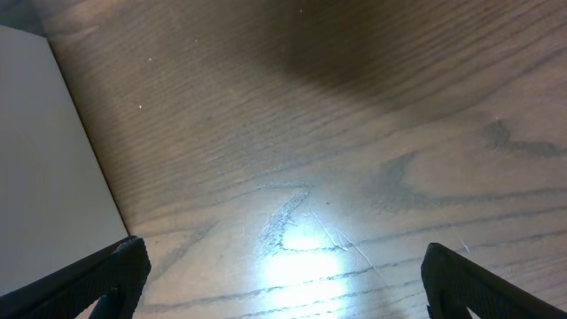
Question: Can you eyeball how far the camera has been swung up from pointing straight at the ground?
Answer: about 13°

